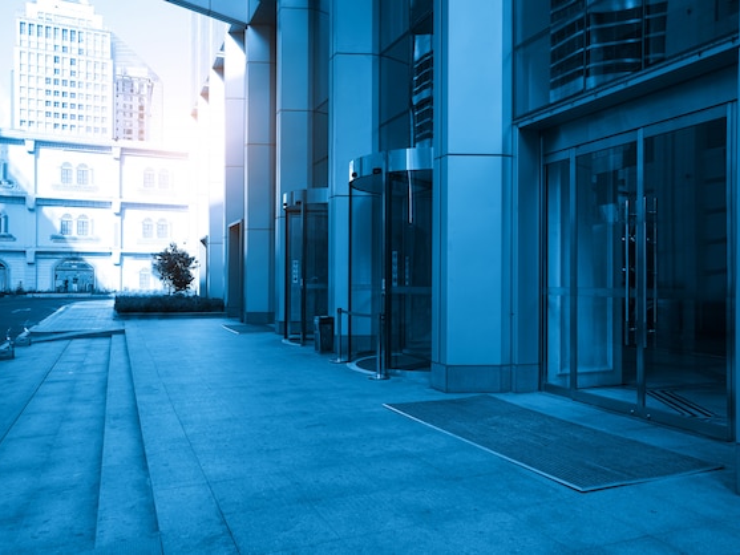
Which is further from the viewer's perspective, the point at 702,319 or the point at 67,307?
the point at 67,307

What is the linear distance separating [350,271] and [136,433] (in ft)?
21.6

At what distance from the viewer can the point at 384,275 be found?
1125cm

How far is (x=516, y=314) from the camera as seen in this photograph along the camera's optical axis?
9243 millimetres

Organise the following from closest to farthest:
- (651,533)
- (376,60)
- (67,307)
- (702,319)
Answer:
(651,533), (702,319), (376,60), (67,307)

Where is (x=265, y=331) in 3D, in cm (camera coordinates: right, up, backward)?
(-332, -171, -2077)

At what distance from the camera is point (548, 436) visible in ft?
22.1

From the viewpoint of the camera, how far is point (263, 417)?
25.6 ft

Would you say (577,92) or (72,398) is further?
(72,398)

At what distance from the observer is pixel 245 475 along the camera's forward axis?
5.49m

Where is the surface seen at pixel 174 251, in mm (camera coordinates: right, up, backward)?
(-12778, 1695, -43038)

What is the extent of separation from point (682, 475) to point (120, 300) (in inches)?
1251

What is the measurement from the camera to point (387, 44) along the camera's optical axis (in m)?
14.4

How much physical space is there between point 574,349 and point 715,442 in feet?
8.19

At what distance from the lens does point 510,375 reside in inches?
365

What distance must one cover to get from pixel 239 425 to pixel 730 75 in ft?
20.6

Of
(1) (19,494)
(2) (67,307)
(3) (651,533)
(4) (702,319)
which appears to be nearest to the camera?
(3) (651,533)

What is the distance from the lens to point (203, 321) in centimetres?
2599

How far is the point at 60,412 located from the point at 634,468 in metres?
7.32

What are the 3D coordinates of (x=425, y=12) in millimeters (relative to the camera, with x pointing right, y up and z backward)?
(1048, 4969, -12232)

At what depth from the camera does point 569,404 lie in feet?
28.0

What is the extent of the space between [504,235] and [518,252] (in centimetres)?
33

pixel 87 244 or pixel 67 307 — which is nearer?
pixel 67 307
